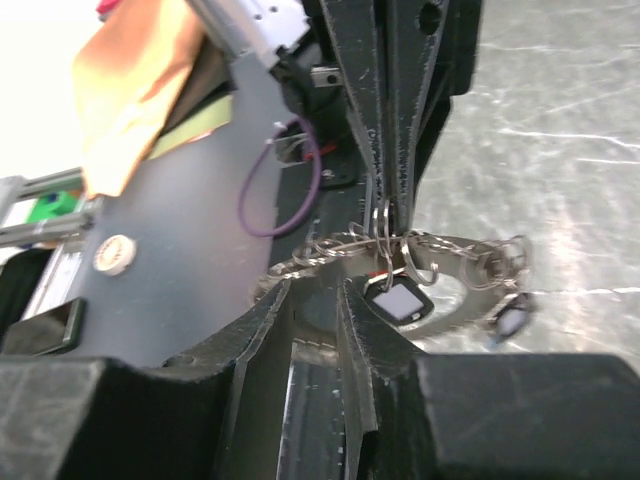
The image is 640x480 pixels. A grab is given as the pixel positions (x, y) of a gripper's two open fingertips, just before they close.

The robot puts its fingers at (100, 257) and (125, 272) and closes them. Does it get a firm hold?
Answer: Yes

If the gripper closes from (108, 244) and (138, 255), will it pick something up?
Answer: Yes

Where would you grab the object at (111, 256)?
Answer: [[103, 279], [133, 234]]

